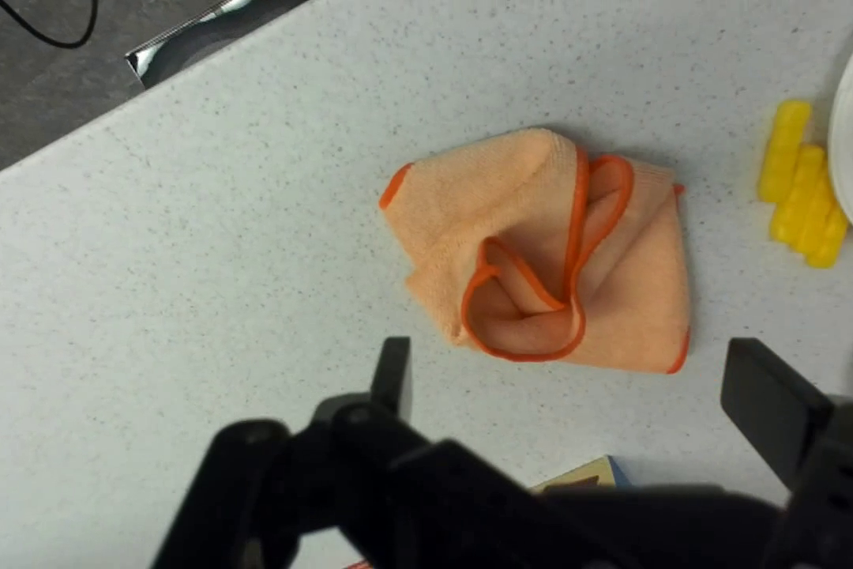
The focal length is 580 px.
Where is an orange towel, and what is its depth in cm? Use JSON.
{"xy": [538, 230], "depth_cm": 30.4}
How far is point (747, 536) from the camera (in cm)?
8.6
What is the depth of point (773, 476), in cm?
41.6
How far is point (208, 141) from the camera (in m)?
0.315
